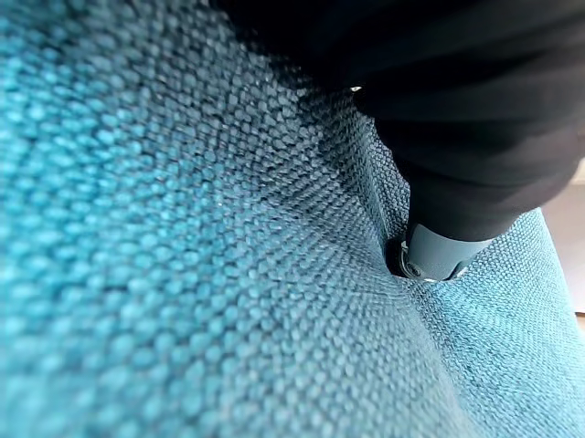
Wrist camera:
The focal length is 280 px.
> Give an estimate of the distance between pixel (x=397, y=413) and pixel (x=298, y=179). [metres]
About 0.056 metres.
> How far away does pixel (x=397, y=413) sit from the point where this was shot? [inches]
About 2.4 inches.
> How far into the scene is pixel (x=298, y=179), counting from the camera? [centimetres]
About 6.7 centimetres.
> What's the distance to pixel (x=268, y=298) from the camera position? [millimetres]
About 51 millimetres.
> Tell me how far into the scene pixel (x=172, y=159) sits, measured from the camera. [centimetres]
About 4.9 centimetres.
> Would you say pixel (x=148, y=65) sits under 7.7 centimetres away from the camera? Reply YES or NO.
YES.
